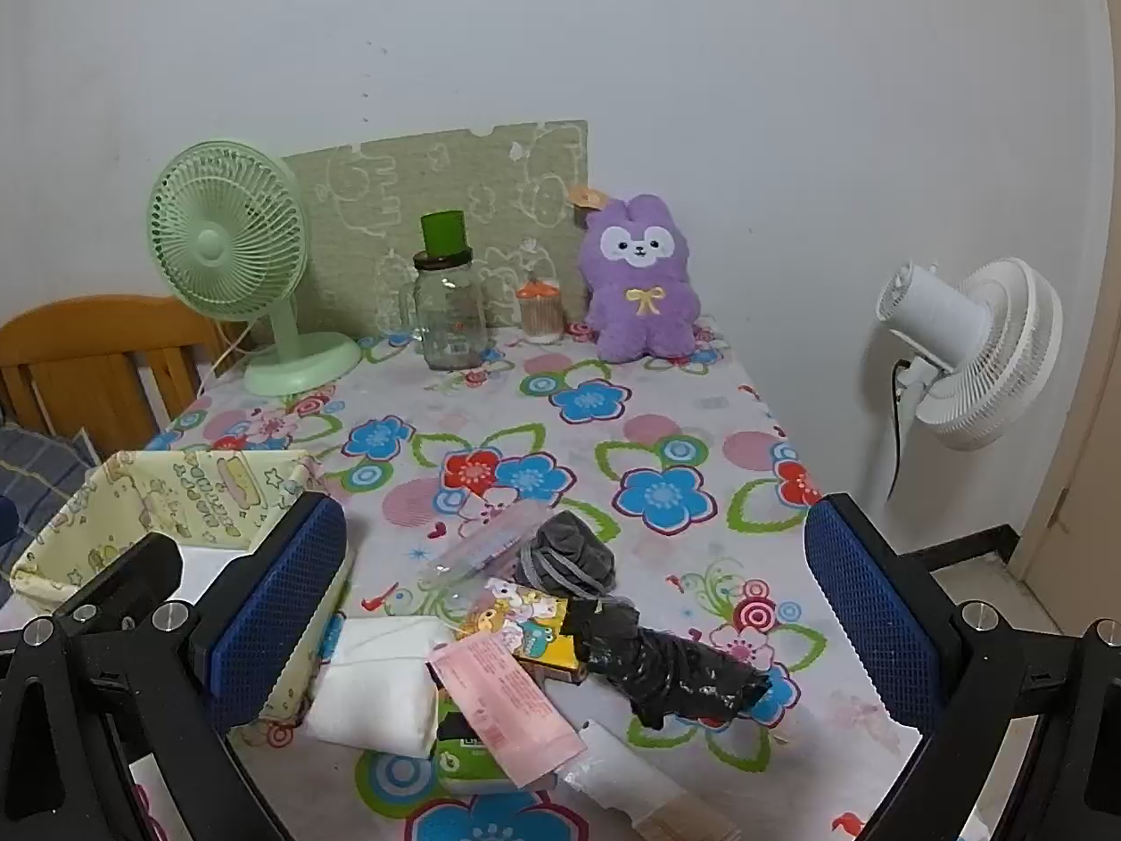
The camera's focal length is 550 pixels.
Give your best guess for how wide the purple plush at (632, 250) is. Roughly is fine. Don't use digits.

Five inches

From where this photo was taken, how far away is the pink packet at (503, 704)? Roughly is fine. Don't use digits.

Nine inches

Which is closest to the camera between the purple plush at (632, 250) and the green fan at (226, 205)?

The green fan

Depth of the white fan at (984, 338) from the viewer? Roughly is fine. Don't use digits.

Twenty-three inches

